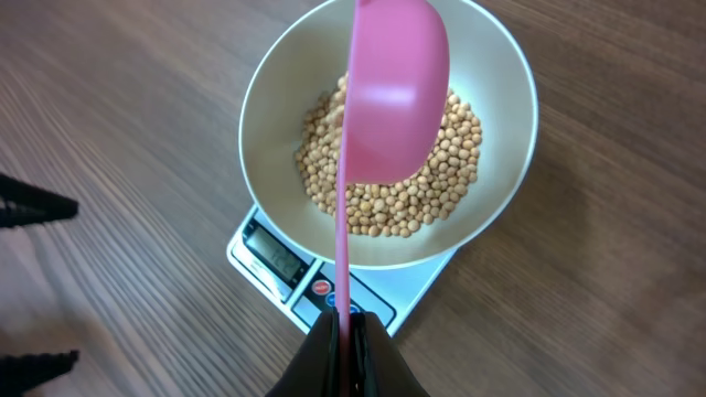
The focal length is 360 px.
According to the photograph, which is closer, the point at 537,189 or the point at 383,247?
the point at 383,247

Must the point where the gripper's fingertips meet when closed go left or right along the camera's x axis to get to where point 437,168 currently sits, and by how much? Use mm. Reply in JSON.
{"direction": "right", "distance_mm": 59}

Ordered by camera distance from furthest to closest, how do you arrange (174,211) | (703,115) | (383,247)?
1. (174,211)
2. (703,115)
3. (383,247)

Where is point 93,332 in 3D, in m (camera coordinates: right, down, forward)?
(-0.249, 0.131, 0.344)

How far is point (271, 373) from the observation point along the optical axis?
291 mm

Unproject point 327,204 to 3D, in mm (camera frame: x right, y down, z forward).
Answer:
(-15, 4, 247)

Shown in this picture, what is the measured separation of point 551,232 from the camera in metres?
0.257

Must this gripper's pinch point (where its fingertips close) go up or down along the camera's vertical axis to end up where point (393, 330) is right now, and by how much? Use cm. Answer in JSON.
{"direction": "down", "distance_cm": 5.9}

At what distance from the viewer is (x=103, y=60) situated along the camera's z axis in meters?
0.407

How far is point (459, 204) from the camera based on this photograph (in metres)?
0.232

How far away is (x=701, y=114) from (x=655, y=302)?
13.4cm

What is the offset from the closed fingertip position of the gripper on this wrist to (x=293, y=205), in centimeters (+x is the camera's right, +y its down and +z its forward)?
(-3.6, -3.0, 14.3)

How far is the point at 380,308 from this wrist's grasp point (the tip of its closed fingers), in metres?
0.170

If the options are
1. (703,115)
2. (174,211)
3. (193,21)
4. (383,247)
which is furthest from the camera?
(193,21)

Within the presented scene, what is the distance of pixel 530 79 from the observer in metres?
0.178

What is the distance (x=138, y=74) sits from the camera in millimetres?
389

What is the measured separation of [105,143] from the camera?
383mm

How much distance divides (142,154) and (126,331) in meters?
0.174

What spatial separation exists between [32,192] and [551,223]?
33.2 centimetres

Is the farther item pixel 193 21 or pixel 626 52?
pixel 193 21

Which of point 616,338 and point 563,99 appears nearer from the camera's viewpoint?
point 616,338

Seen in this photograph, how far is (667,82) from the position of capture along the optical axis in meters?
0.254

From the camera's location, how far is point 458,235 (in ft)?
0.618

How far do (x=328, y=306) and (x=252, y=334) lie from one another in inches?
3.15

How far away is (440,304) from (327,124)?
0.158 metres

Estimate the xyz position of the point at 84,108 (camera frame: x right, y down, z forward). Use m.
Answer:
(-0.300, -0.102, 0.401)

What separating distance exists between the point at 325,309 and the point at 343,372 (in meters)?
0.201
